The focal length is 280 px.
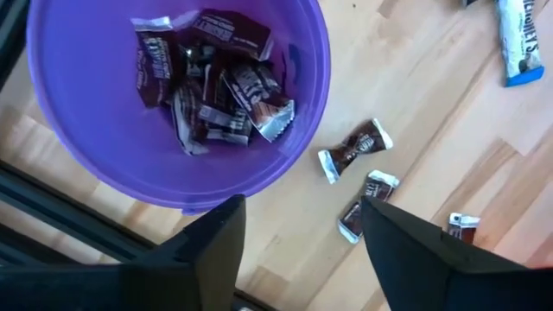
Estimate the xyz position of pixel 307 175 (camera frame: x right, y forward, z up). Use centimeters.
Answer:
(2.8, 27.3, -1.7)

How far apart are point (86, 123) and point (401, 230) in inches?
6.43

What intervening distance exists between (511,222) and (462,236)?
0.216 feet

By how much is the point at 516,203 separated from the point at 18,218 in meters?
0.496

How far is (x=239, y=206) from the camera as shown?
0.311 ft

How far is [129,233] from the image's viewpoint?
26.3cm

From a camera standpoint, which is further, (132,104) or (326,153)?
(326,153)

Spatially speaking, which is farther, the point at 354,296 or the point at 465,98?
the point at 354,296

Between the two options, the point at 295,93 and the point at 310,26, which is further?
the point at 295,93

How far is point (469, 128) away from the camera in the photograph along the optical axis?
279mm

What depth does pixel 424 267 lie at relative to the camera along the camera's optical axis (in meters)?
0.068

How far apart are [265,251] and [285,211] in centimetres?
4.7

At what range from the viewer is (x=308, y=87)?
6.32 inches

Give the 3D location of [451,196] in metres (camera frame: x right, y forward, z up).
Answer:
(0.181, 0.291, -0.040)

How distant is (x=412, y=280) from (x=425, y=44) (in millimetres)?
254

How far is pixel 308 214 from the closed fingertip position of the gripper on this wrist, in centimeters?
17.6

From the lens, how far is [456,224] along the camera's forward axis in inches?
11.37

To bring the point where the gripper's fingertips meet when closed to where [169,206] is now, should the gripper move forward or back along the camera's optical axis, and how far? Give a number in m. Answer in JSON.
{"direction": "forward", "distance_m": 0.041}

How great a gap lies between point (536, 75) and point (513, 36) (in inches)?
1.80

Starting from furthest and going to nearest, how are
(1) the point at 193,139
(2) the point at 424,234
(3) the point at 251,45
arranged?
(1) the point at 193,139
(3) the point at 251,45
(2) the point at 424,234

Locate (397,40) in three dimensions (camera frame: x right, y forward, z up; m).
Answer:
(0.110, 0.257, 0.109)

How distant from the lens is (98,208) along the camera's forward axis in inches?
10.26

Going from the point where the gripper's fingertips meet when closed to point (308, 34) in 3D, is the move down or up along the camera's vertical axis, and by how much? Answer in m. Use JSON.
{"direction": "up", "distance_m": 0.086}

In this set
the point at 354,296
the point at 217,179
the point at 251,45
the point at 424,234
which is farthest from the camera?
the point at 354,296

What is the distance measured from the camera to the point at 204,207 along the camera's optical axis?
0.493 ft

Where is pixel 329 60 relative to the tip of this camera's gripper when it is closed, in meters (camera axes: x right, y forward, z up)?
(0.016, 0.035, 0.070)

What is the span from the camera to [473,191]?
0.292 m
